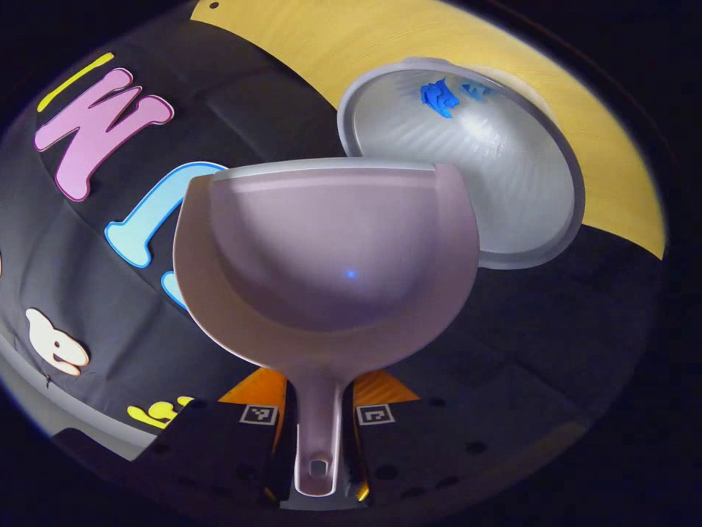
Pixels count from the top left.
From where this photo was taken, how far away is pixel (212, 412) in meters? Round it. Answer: About 0.06 m.
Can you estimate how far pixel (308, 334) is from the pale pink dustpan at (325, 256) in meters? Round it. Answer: About 0.05 m.
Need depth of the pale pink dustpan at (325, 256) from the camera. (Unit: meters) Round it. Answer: About 0.14 m.
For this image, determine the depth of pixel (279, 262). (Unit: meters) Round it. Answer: About 0.14 m.
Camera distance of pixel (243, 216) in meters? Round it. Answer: About 0.13 m.
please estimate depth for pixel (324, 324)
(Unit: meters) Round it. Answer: About 0.14 m.
